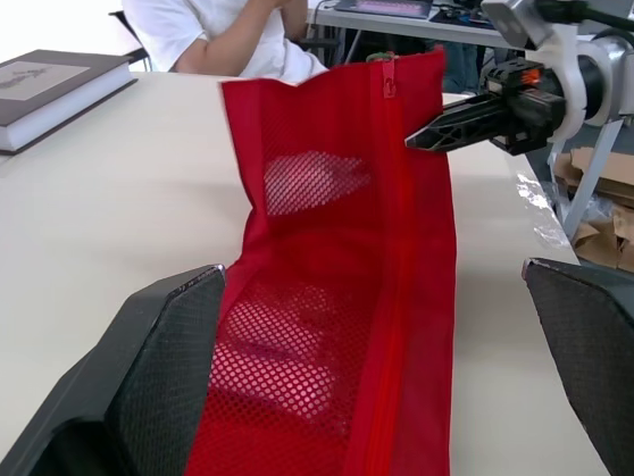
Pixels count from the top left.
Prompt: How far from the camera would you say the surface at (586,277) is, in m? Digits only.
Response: 0.078

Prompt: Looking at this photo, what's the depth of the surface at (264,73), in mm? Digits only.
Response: 1068

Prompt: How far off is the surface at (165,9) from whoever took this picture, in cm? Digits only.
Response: 95.5

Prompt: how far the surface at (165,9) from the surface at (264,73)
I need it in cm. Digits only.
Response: 24.8

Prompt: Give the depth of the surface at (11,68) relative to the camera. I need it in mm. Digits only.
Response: 610

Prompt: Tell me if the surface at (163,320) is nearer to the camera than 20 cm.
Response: Yes

